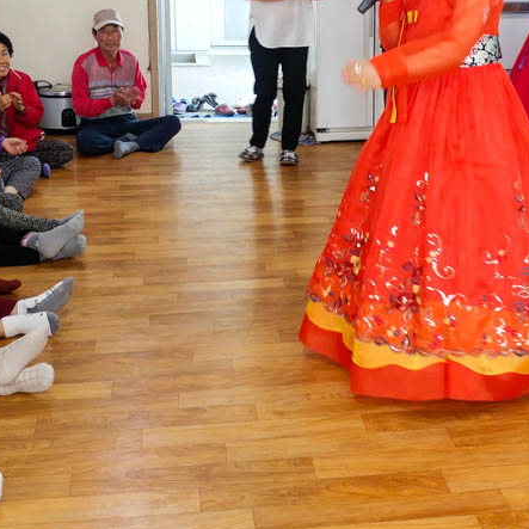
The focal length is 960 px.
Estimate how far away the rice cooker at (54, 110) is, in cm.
609.4
